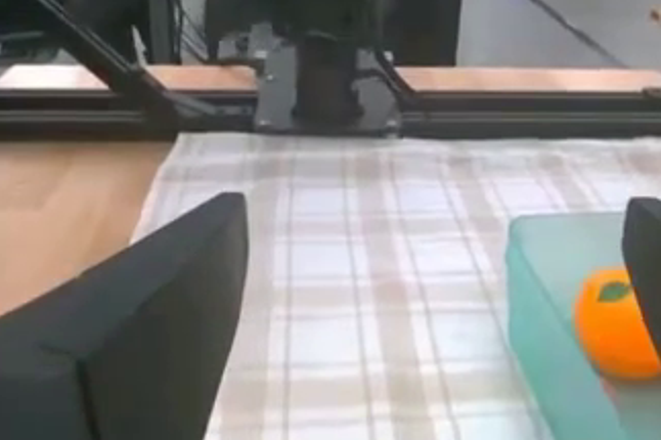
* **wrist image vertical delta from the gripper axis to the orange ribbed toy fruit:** 15 cm down.
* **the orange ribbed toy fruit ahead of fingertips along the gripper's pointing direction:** 17 cm.
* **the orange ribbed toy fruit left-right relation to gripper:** Right.
